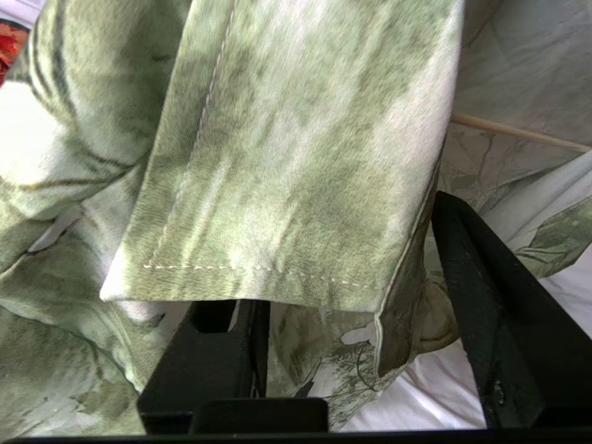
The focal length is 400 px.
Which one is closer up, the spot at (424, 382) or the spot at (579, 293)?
The spot at (424, 382) is closest.
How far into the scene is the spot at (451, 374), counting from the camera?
That's 70.0 cm.
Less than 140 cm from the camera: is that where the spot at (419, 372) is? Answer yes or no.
yes
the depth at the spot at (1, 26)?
Close to 70.9 cm.
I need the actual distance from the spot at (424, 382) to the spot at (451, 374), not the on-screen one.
roughly 6.5 cm
